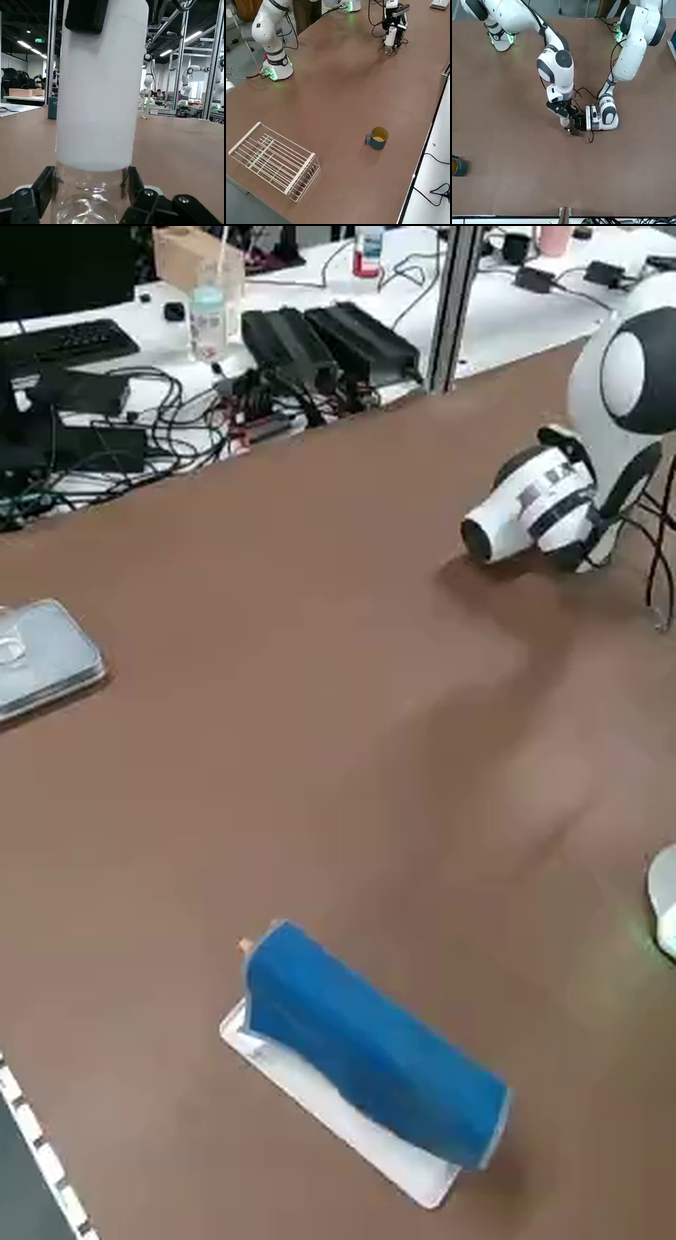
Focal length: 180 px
Question: How far is the bottle at (89, 196) from me, looking through this camera?
Answer: 128 mm

Question: What is the depth value of the point at (163, 118)?
Answer: 1198 mm

Question: What distance separates the point at (33, 89) from the bottle at (89, 196)?
Answer: 2574 mm

